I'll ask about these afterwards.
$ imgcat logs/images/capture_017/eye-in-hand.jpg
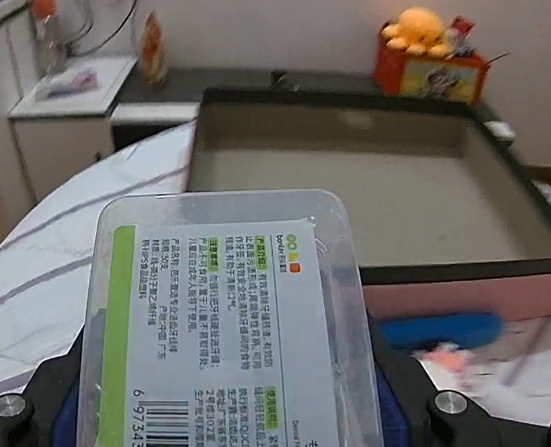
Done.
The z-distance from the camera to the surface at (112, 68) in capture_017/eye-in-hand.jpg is 49.3 inches.
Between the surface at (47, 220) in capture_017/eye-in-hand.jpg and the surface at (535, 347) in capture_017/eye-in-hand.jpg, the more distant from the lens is the surface at (47, 220) in capture_017/eye-in-hand.jpg.
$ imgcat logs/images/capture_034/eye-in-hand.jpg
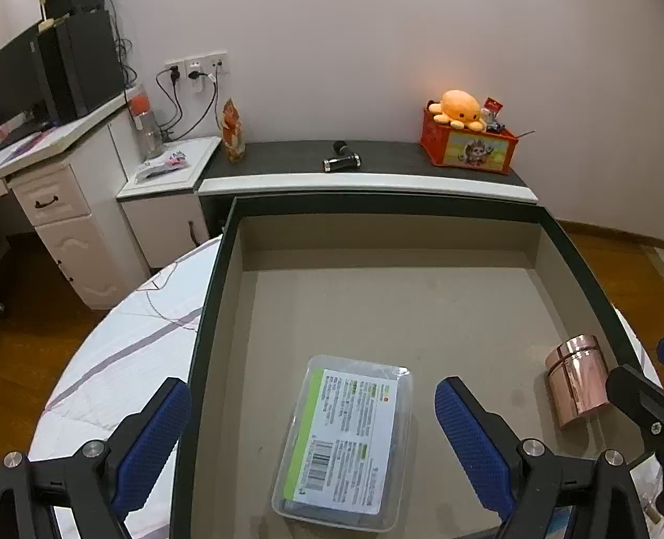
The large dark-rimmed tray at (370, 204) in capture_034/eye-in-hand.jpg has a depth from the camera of 10.0 inches.
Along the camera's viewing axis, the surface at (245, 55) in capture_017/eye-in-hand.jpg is 53.9 inches out.
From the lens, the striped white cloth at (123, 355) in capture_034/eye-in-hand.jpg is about 7.9 inches away.
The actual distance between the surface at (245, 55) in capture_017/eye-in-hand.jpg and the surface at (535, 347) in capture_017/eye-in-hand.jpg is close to 51.2 inches.
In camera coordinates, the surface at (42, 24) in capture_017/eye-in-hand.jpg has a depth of 43.4 inches.
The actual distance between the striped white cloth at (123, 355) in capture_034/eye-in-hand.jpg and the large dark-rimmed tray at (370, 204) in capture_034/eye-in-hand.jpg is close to 8.8 inches.
